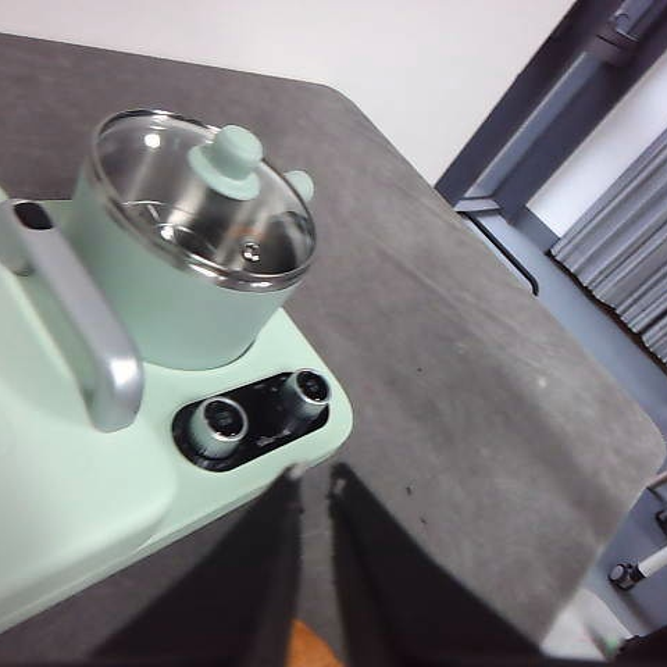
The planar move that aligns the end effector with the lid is 86 millimeters left and 18 millimeters up.
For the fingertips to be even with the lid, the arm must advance 319 millimeters.
